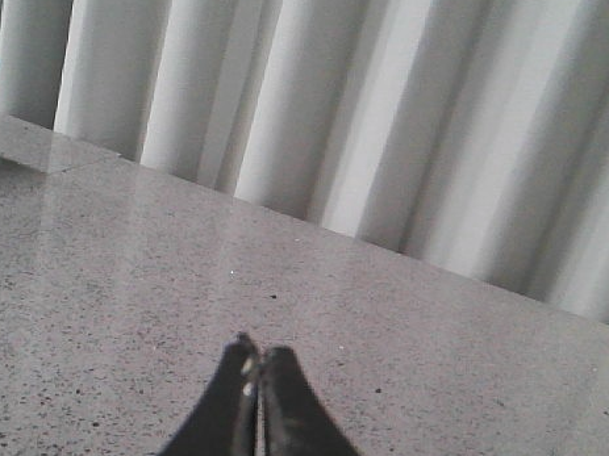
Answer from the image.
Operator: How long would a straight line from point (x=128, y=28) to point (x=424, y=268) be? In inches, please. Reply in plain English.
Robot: Close to 16.6 inches.
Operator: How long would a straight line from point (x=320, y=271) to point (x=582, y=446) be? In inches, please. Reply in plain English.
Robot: Close to 9.6 inches.
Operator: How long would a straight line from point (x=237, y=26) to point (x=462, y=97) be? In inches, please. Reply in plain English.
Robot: Close to 9.9 inches.
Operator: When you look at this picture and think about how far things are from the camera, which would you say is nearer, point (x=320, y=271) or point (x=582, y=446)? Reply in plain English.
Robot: Point (x=582, y=446) is closest.
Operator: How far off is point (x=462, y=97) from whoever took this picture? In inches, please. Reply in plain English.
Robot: It's 26.2 inches away.
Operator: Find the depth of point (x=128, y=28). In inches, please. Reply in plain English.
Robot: Point (x=128, y=28) sits about 28.3 inches away.
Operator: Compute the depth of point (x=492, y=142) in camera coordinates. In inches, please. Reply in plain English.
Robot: 25.7 inches or so.
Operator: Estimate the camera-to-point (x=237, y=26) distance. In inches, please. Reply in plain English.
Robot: 27.5 inches or so.
